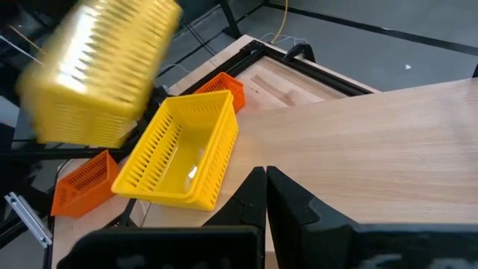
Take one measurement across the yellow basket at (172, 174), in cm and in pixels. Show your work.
Physical size ≈ 12.0 cm
Edge pixels: (144, 133), (228, 159)
Size in the image = √((228 − 144)² + (159 − 133)²) = 88 px
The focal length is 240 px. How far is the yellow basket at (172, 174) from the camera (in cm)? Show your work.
Distance from the camera = focal length × physical size / size in the image = 240 × 12.0 / 88 = 32.7 cm
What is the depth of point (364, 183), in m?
0.246
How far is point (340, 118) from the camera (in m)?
0.310
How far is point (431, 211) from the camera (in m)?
0.209
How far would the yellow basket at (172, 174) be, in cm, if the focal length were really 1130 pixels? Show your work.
Distance from the camera = focal length × physical size / size in the image = 1130 × 12.0 / 88 = 154.1 cm
